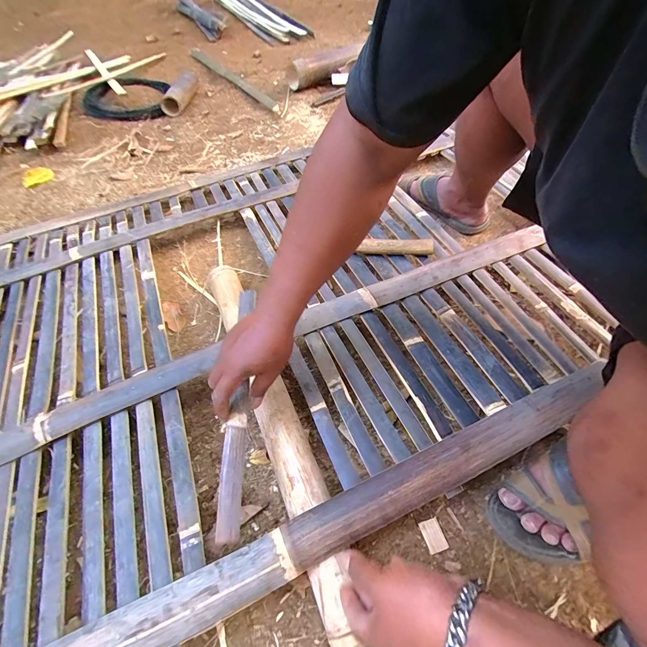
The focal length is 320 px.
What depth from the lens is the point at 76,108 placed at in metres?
1.124

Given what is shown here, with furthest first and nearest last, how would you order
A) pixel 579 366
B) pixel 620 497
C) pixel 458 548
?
1. pixel 579 366
2. pixel 458 548
3. pixel 620 497

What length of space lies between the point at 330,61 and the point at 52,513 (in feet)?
4.953

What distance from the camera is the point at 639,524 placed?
14.9 centimetres

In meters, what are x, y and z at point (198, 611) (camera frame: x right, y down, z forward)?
(-0.131, 0.302, 0.336)

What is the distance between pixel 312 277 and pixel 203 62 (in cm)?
166.7

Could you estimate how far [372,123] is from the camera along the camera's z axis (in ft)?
0.897

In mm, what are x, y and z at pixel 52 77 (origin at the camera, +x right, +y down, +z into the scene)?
(-1046, -947, 1237)

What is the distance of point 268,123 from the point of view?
3.489ft

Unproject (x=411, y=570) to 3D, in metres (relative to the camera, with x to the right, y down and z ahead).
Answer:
(0.074, 0.209, 0.271)

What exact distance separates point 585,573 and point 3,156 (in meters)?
1.621

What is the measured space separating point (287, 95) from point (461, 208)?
2.902ft

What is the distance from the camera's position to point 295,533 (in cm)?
36.9

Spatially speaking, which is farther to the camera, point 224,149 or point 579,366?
point 224,149

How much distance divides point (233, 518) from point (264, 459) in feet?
0.441

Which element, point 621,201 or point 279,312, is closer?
point 621,201

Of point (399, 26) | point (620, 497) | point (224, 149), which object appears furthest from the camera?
point (224, 149)

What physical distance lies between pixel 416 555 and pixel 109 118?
5.027ft

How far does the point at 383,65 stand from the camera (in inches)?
9.74

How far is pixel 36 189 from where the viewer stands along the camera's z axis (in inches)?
35.30

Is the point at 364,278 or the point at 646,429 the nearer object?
the point at 646,429

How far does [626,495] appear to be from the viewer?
162 millimetres

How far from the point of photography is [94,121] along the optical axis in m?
1.108
